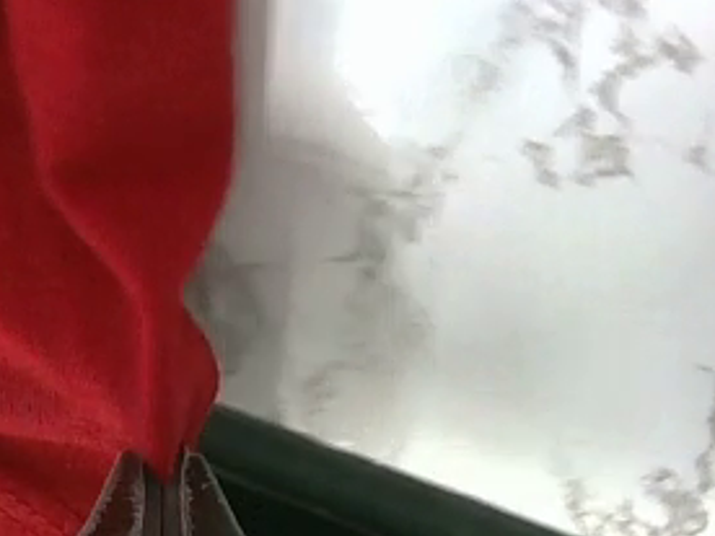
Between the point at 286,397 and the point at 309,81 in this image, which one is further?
the point at 286,397

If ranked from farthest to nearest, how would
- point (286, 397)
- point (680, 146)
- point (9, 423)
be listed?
point (286, 397)
point (9, 423)
point (680, 146)

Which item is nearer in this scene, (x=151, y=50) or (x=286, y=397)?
(x=151, y=50)

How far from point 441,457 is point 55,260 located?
0.222 ft

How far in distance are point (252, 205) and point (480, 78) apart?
4.1cm

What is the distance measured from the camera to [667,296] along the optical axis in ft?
0.45

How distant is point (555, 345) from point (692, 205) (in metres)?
0.03

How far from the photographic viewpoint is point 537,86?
130 millimetres

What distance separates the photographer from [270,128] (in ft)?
0.48

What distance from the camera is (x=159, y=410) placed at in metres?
0.14

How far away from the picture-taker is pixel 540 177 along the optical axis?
5.34 inches

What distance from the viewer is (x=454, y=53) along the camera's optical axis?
133mm

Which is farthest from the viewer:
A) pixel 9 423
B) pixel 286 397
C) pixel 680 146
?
pixel 286 397

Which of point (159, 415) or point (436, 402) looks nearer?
point (159, 415)

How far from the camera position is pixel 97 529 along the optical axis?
4.08 inches

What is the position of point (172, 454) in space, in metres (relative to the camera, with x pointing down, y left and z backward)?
(0.026, 0.025, -0.136)

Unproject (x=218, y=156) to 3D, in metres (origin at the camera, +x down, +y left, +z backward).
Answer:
(-0.016, 0.020, -0.145)

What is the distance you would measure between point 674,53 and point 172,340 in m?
0.07

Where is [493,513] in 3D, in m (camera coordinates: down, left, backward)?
(0.039, -0.021, -0.165)

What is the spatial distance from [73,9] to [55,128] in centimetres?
1.6

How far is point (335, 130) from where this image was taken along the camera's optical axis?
144 mm

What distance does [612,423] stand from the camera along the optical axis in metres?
0.15
